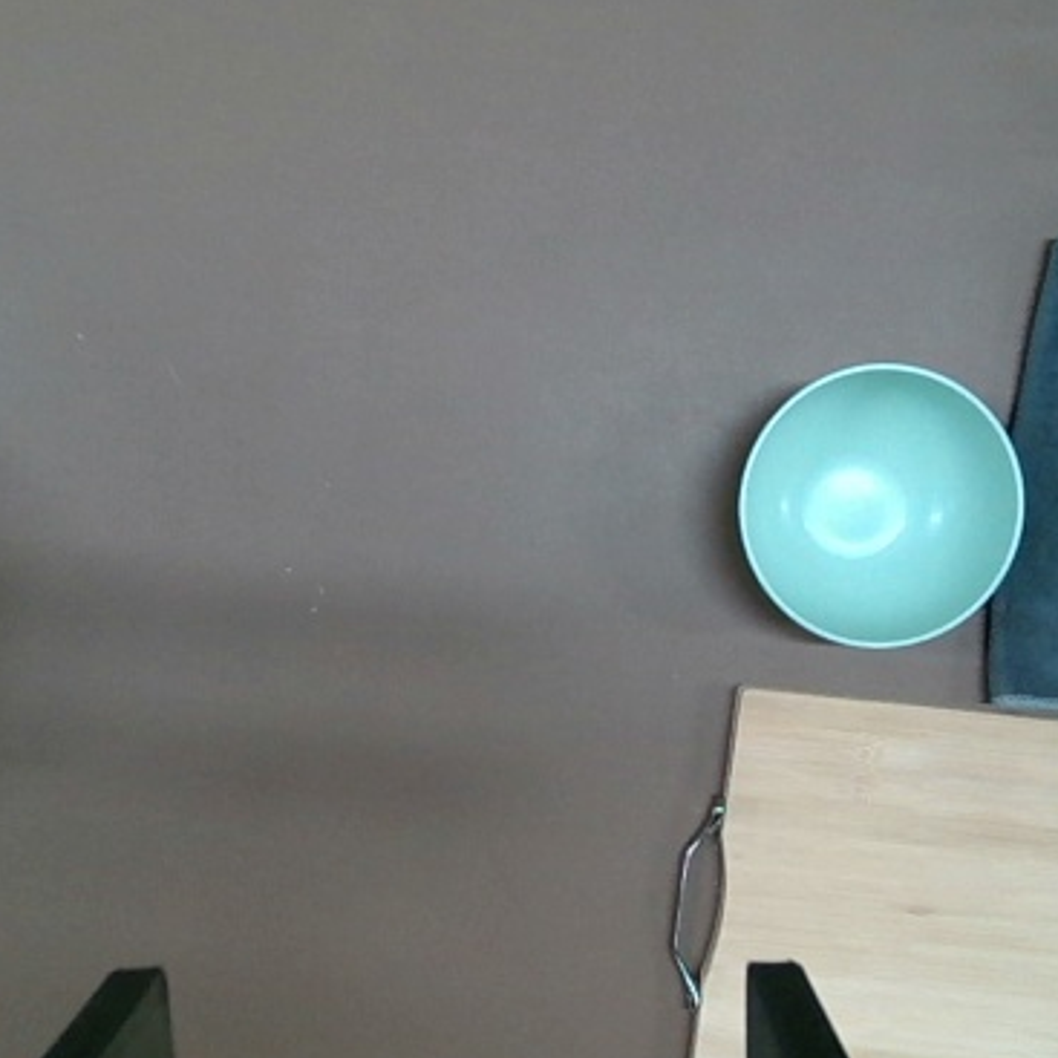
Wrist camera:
Suppose a camera move to centre the green bowl near (883, 503) is too large. Which side of centre will the green bowl near (883, 503) end up on, right or left?
left

Which side edge, left or right, could the green bowl near (883, 503) reach with the shorter sideways trip?
right

